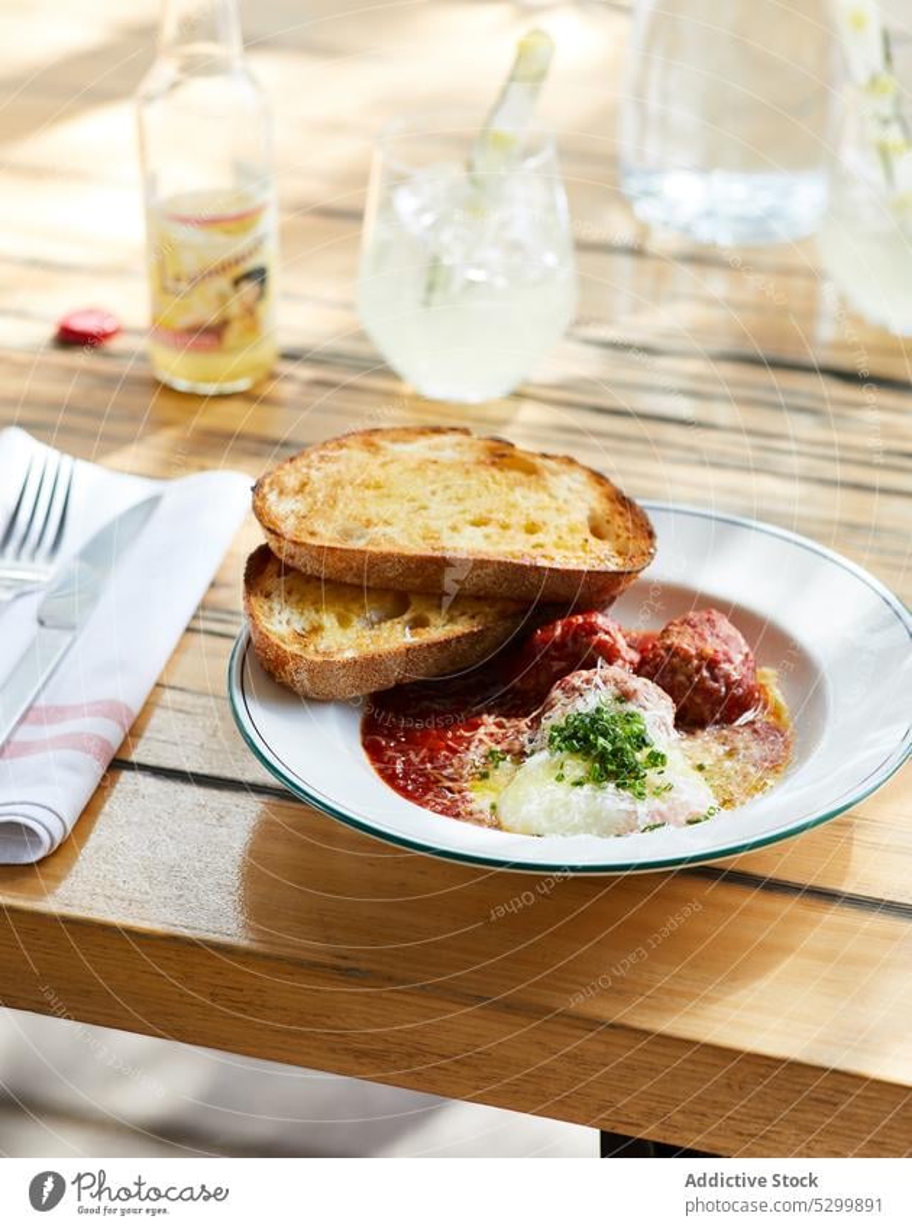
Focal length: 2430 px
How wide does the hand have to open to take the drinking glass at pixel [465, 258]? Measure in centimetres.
Something like 9.1cm.
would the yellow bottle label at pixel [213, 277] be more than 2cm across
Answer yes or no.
Yes.
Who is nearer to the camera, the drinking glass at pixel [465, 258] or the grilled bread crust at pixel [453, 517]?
The grilled bread crust is closer.
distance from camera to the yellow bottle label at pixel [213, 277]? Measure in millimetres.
Close to 1036mm.
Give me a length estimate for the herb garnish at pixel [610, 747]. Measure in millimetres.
It measures roughly 40mm.
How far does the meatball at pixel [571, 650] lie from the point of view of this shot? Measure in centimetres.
About 80.0cm.
